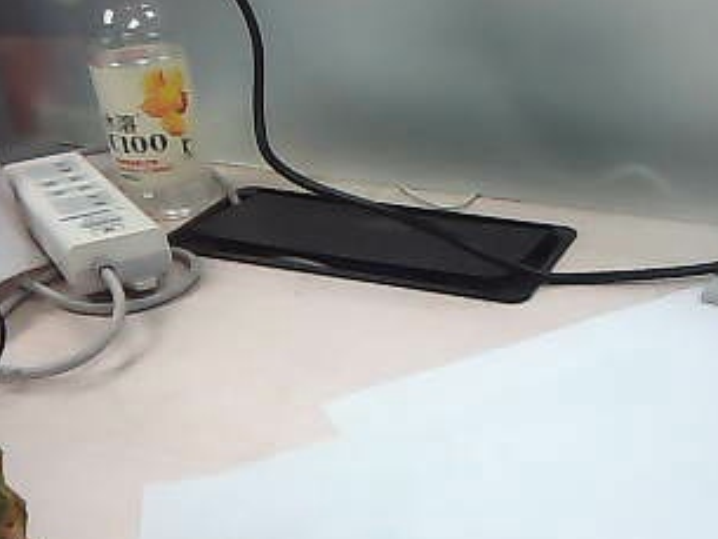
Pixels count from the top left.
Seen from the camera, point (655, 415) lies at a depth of 50.6 centimeters.
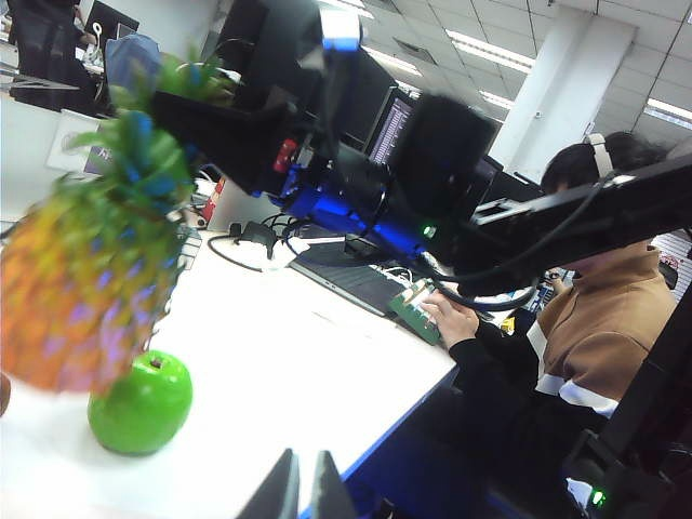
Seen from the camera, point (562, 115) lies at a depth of 379.3 centimeters.
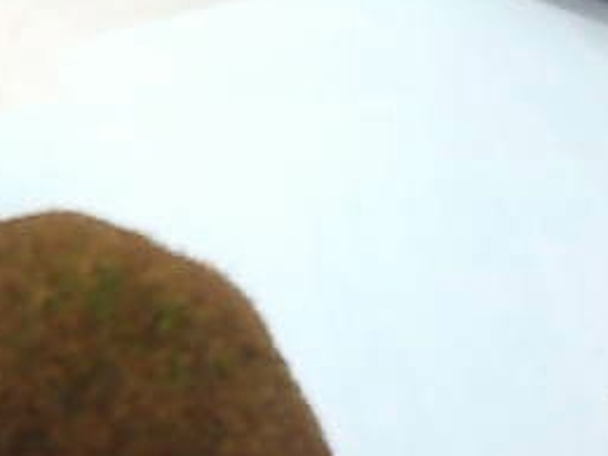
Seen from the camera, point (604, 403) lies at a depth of 45.5 centimeters.
